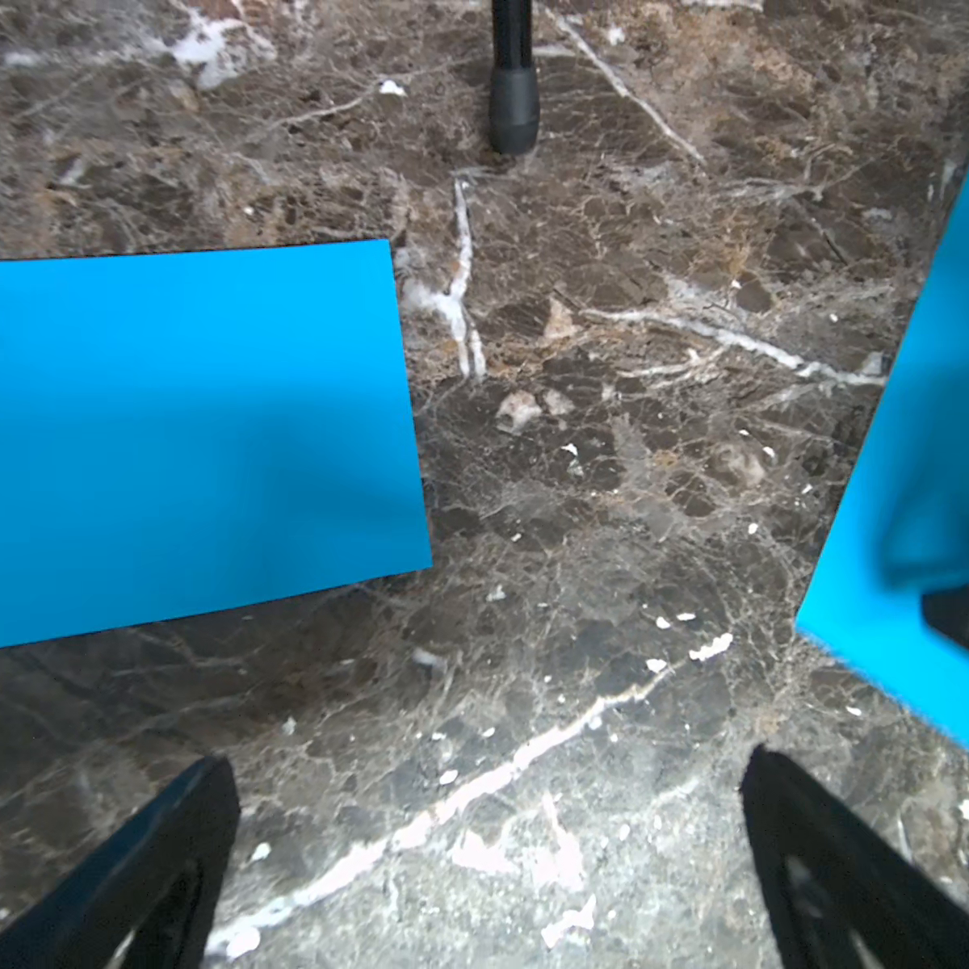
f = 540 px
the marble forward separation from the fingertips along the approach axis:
15.8 centimeters.
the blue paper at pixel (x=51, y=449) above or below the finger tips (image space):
Above.
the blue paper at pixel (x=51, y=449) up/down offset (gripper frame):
Up 2.2 centimeters.
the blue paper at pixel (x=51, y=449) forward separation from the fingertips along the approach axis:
8.1 centimeters.
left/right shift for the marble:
Right 7.0 centimeters.
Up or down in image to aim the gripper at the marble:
Up.
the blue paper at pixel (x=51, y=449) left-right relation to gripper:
Left.
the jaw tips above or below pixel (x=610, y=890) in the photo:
Above.
